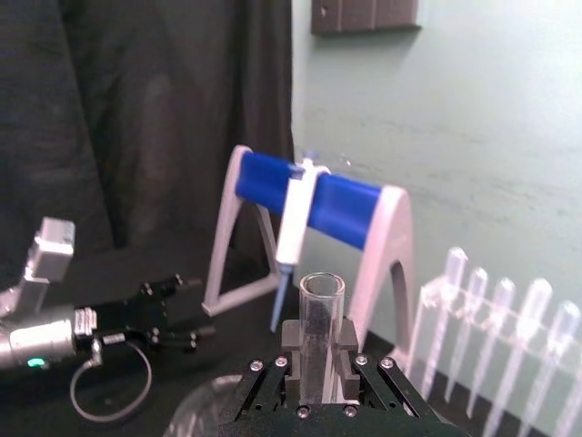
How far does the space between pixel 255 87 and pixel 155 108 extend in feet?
0.834

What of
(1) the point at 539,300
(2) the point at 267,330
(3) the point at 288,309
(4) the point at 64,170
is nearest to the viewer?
(1) the point at 539,300

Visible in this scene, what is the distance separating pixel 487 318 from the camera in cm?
32.4

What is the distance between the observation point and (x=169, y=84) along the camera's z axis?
0.770m

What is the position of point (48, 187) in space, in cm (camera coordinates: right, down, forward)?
(-46.1, -6.1, 67.7)

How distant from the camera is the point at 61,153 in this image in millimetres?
674

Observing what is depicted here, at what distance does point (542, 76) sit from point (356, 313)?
19.49 inches

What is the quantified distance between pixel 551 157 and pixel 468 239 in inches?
8.16

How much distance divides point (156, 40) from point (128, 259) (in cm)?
46.0

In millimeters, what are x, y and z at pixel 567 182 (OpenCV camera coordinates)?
(449, -59, 574)

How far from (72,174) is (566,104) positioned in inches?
34.37

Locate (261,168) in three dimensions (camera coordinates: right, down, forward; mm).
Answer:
(-41, -72, 512)

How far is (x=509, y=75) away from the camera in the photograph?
59.3 cm

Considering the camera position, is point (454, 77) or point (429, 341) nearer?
point (429, 341)

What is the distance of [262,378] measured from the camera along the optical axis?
0.133 meters

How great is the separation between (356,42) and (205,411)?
0.763 meters

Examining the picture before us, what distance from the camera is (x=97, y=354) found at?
37.9 cm

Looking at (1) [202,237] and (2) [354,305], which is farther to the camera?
(1) [202,237]

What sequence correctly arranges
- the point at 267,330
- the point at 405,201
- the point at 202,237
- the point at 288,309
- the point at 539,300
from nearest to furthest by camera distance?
the point at 539,300 → the point at 405,201 → the point at 267,330 → the point at 288,309 → the point at 202,237

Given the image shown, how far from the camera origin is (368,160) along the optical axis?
33.12 inches

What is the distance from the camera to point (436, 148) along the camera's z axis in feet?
2.346

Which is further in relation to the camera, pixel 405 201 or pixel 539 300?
pixel 405 201

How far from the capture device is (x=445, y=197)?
72.8 cm
